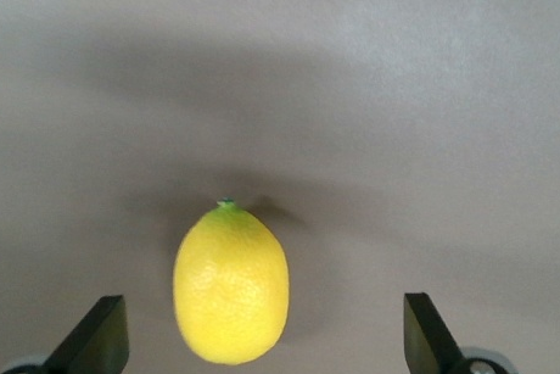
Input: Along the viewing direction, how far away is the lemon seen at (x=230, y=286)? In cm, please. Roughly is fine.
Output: Its depth is about 20 centimetres.
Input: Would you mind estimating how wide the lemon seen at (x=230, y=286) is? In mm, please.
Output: I'd say 55 millimetres.
